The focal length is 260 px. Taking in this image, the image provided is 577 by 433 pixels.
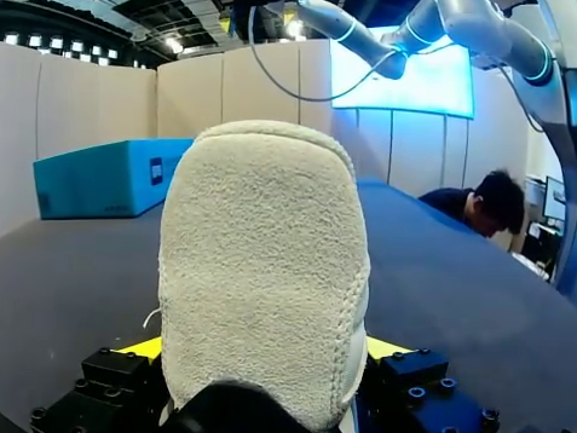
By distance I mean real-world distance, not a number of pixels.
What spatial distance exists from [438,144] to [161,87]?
288.2 centimetres

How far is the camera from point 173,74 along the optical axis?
2332 mm

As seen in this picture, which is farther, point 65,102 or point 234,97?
point 234,97

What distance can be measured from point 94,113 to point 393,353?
8.913 ft

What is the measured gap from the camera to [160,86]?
2383 mm

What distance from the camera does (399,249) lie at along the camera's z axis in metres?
0.311

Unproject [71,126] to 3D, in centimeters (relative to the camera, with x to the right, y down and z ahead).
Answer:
(-186.7, -86.4, 155.0)

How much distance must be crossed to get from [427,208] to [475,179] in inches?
81.17

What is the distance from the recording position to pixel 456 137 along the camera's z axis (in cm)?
193.1

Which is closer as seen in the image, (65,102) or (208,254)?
(208,254)

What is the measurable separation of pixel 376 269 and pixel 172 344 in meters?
0.239

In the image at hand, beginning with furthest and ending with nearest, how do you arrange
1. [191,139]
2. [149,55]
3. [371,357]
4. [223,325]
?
[149,55]
[191,139]
[371,357]
[223,325]

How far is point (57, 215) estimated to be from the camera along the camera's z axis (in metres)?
0.389

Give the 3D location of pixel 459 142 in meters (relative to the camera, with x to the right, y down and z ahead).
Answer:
(1.598, -0.723, 1.934)

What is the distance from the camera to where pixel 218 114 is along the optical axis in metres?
2.372

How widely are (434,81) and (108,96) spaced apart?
9.105 ft

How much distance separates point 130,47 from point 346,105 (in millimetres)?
4945

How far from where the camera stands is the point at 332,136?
2.161 meters

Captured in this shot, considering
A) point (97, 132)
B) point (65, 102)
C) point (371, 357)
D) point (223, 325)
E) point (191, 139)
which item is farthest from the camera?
point (97, 132)

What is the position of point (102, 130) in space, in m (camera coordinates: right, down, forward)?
(-1.760, -0.892, 1.891)

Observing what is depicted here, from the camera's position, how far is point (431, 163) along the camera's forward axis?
1.973 m

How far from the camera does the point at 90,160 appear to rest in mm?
359
